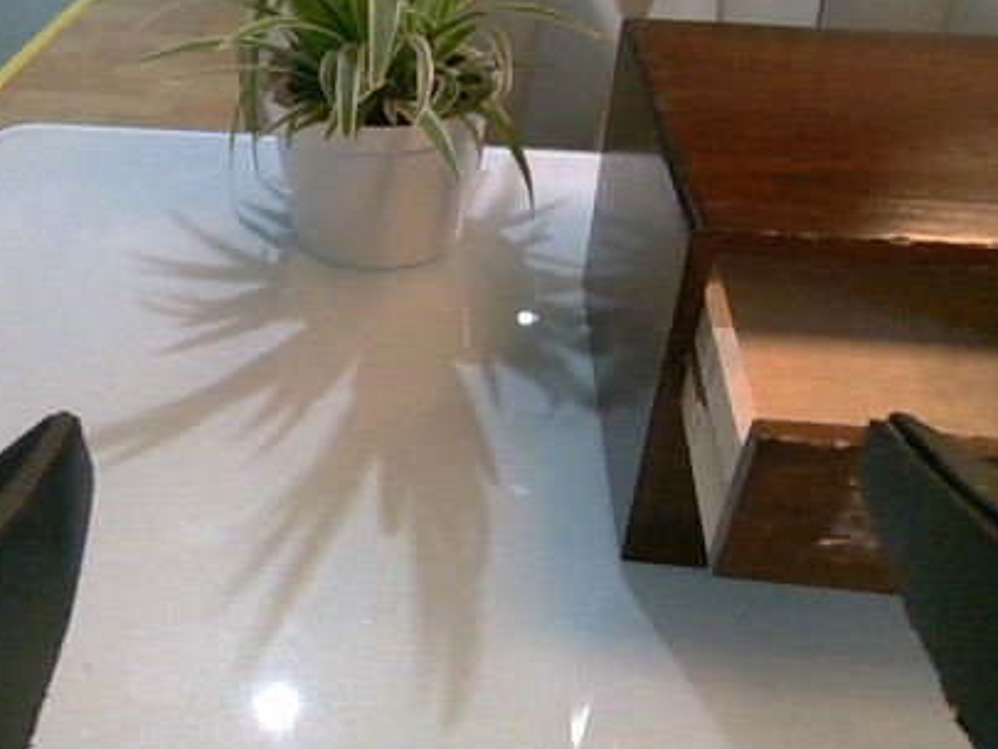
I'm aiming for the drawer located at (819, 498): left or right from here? right
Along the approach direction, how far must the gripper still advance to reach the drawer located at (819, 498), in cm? 17
